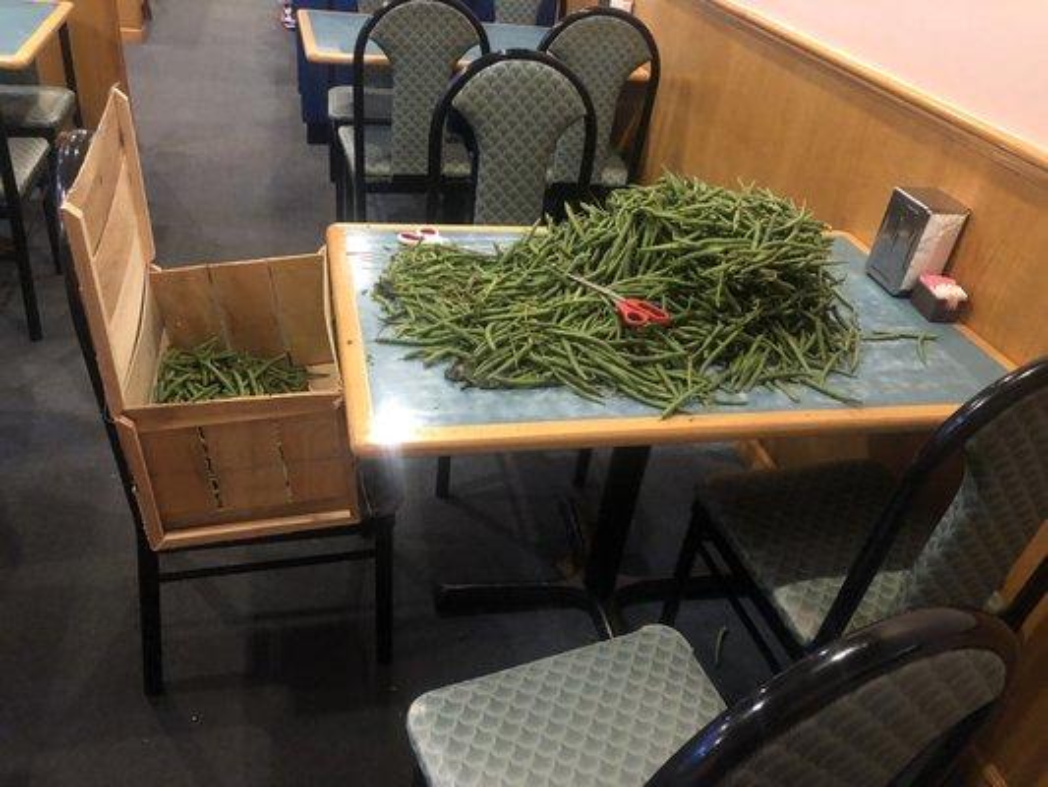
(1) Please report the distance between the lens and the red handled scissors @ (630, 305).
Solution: The scene depth at the red handled scissors @ (630, 305) is 1.96 m.
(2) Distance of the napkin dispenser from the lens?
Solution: The napkin dispenser has a depth from the camera of 2.20 m.
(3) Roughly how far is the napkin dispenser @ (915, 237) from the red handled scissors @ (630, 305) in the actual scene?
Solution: The real-world distance between the napkin dispenser @ (915, 237) and the red handled scissors @ (630, 305) is approximately 0.60 m.
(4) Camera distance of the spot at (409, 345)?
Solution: In this image, the depth of the spot at (409, 345) is roughly 1.90 m.
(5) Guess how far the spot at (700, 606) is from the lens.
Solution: The spot at (700, 606) is at a depth of 2.52 m.
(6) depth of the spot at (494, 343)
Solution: Seen from the camera, the spot at (494, 343) lies at a depth of 1.89 m.
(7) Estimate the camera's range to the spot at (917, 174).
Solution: The spot at (917, 174) is at a depth of 2.33 m.
